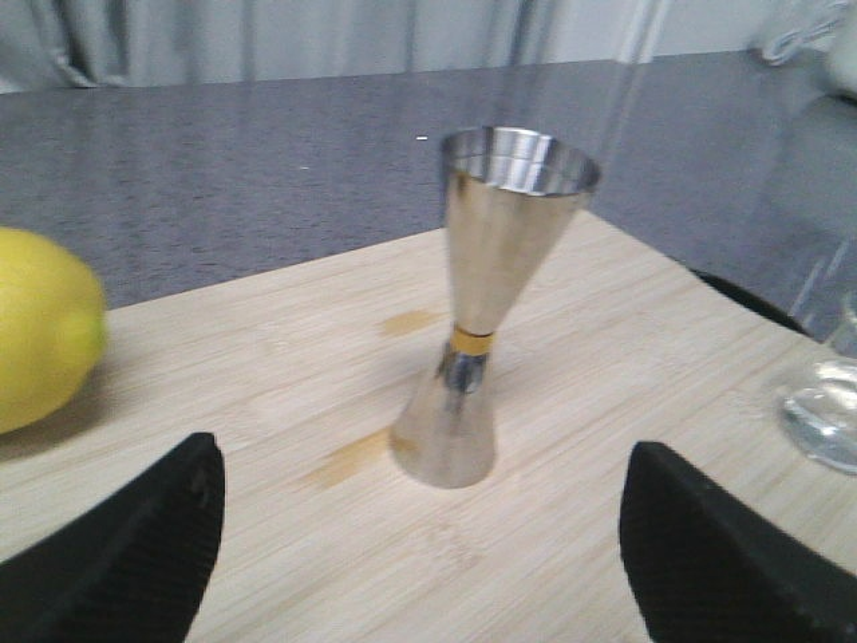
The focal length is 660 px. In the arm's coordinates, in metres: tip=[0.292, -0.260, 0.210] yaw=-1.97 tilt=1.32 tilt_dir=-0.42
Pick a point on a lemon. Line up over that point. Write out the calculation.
Lemon: pixel (51, 295)
Where the gripper would land: below the picture
Gap right in the picture ~ -0.111 m
Gap up in the picture ~ 0.090 m
Picture right, in the arm's axes = (cos(yaw), sin(yaw)) = (cos(-1.97), sin(-1.97)) = (-0.389, -0.921)
Picture up, in the arm's axes = (-sin(yaw), cos(yaw)) = (0.921, -0.389)
Move = gap right * picture right + gap up * picture up = -0.111 * (-0.389, -0.921) + 0.090 * (0.921, -0.389) = (0.126, 0.067) m
New position = tip + move = (0.292, -0.260) + (0.126, 0.067) = (0.418, -0.193) m
Length of the move = sqrt(0.126**2 + 0.067**2) = 0.143 m
Lined up to begin with (within 0.02 m)? 0.143 >= 0.02, so no
